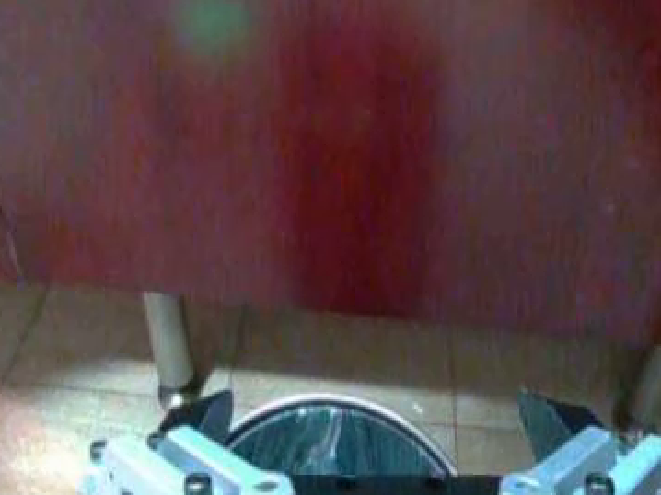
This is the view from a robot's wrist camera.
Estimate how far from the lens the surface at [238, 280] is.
approx. 23.2 inches
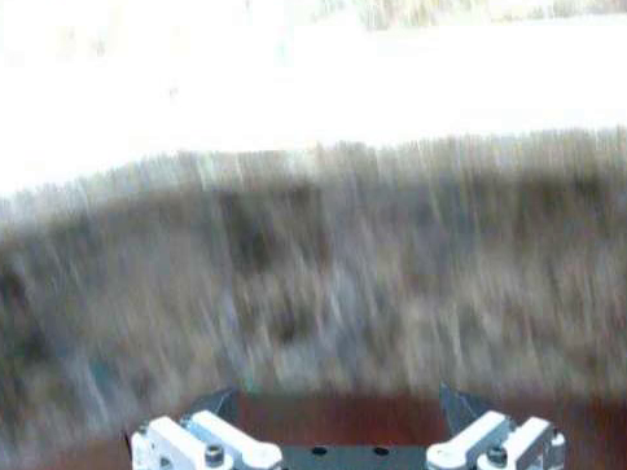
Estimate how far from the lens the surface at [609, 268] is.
approx. 13.7 inches
